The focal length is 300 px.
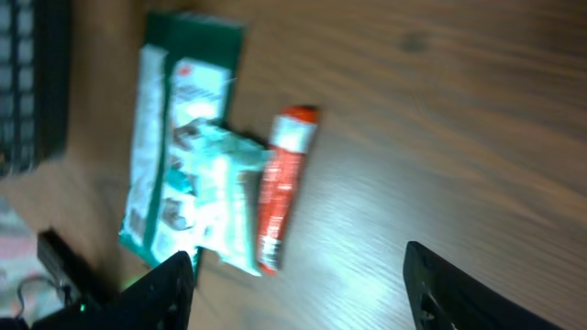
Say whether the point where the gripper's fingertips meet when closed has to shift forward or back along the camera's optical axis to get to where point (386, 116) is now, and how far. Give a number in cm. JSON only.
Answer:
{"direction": "forward", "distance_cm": 11.9}

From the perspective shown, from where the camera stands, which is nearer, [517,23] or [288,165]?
[517,23]

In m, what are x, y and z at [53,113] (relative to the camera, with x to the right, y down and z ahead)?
(-0.355, -0.075, 0.441)

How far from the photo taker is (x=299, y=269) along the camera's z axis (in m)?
0.272

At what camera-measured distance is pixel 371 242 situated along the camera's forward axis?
9.14 inches

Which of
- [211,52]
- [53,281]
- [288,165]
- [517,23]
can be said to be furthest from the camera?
[53,281]

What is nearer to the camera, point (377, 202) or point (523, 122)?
point (523, 122)

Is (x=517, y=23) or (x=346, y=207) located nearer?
(x=517, y=23)

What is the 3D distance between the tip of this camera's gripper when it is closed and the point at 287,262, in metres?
0.193

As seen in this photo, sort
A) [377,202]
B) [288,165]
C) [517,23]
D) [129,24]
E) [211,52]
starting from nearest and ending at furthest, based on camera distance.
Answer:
[517,23], [377,202], [288,165], [211,52], [129,24]

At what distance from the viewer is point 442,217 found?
203 mm

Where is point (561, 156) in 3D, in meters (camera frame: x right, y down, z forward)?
(0.153, -0.004, 0.166)

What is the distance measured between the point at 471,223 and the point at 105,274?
52.0 centimetres

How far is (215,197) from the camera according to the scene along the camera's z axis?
282 millimetres

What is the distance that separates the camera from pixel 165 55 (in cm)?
30.7

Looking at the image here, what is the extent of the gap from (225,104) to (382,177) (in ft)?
0.525

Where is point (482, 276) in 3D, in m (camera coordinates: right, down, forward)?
(0.127, 0.075, 0.195)

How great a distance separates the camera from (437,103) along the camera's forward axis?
19.5 centimetres

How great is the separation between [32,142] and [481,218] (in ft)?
1.838

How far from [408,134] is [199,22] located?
0.729 feet

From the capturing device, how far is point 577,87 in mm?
160

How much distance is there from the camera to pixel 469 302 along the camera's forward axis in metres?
0.061

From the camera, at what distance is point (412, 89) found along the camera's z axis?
20.2 cm

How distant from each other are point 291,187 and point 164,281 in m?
0.186

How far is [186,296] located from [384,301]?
191mm

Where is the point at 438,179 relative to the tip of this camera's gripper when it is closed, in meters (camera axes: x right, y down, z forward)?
(0.101, -0.024, 0.107)

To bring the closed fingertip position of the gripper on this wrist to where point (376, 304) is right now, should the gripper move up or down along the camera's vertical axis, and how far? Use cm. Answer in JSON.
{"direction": "down", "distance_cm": 7.9}
